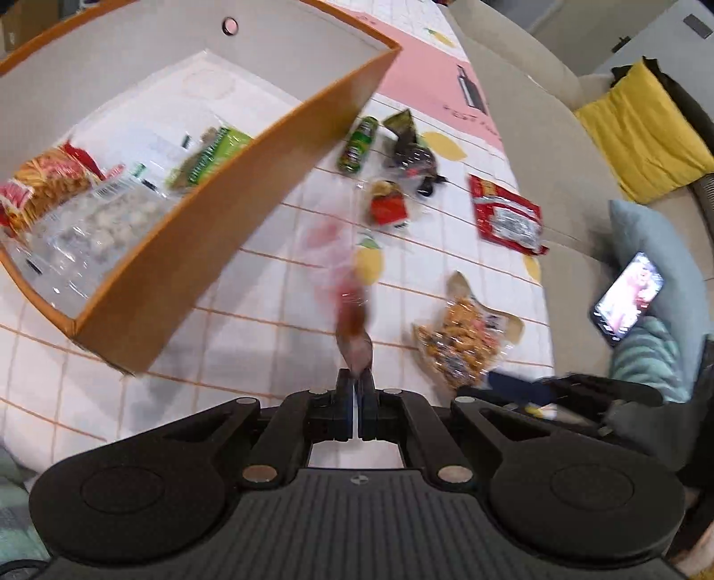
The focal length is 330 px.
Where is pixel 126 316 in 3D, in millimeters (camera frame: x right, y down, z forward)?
(-89, 7, 105)

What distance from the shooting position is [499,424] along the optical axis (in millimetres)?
86

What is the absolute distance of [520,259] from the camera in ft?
1.197

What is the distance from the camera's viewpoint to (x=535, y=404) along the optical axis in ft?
0.664

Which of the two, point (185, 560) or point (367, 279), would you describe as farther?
point (367, 279)

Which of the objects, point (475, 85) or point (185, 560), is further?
point (475, 85)

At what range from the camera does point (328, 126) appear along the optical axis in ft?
0.685

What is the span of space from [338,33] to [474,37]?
0.829m

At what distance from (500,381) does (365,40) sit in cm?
30.0

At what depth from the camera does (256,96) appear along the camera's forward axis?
0.278 metres

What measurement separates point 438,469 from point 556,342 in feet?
1.232

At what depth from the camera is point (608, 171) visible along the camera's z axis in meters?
0.728

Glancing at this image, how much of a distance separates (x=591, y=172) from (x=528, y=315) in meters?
0.598

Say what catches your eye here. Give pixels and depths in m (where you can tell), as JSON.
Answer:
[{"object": "red-and-brown snack packet", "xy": [353, 308]}, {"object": "counter", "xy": [277, 268], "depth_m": 0.236}, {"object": "orange box", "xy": [214, 250]}]

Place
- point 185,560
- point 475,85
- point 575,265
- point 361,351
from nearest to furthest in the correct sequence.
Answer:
point 185,560, point 361,351, point 575,265, point 475,85

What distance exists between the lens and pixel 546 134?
0.584m

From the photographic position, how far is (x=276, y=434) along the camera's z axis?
0.252ft

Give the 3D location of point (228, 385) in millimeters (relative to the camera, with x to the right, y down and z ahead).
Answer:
(-82, 55, 195)
